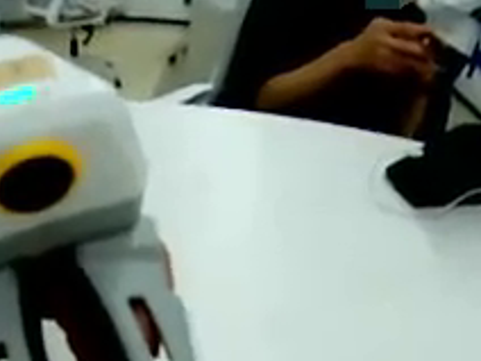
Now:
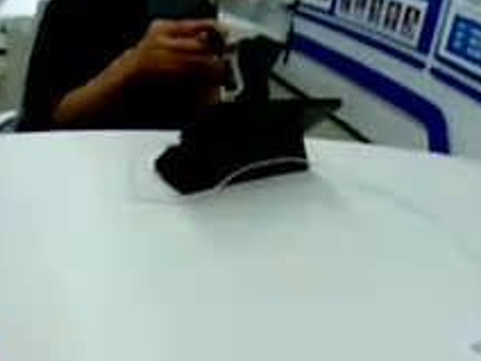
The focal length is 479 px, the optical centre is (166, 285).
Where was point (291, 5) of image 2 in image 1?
[477, 18]
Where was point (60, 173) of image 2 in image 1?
[289, 163]
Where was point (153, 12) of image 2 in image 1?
[371, 9]
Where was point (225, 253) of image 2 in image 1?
[457, 281]
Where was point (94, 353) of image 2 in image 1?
out of view
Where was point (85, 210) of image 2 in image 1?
[320, 208]
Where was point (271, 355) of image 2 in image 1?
out of view
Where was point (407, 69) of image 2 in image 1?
out of view
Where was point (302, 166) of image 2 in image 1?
out of view
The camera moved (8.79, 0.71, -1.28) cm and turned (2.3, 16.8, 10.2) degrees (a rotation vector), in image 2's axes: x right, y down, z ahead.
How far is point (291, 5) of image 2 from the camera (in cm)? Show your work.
Same point in image 1: (477, 18)
Lens distortion: too large to triangulate
Estimated depth ≈ 215.4 cm
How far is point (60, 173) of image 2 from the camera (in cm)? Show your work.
Same point in image 1: (289, 163)
Lens distortion: too large to triangulate
Estimated depth ≈ 55.7 cm
